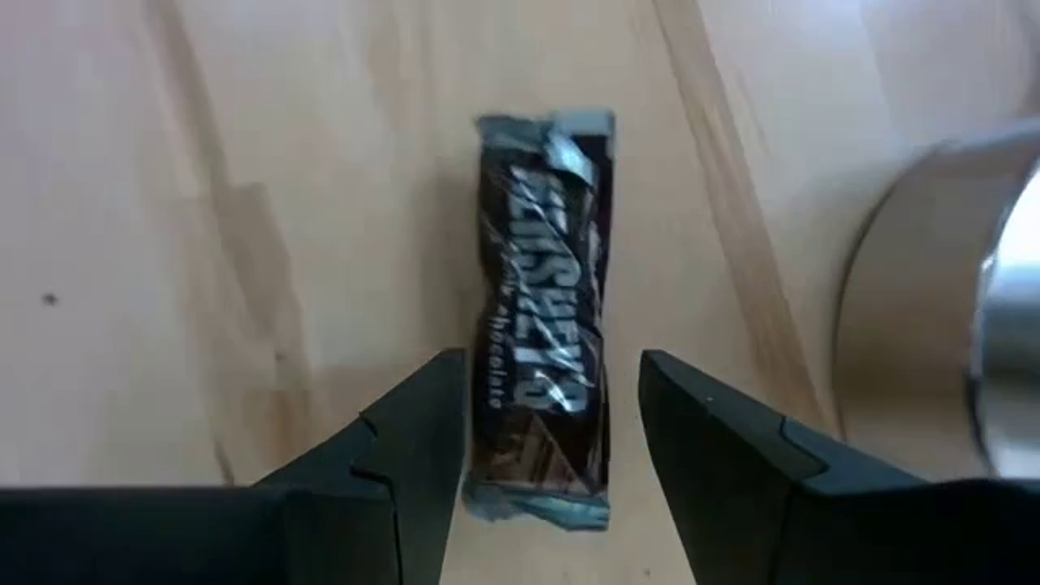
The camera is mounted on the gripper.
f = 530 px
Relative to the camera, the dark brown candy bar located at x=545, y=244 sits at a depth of 10 centimeters.
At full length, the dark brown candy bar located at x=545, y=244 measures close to 8 centimeters.
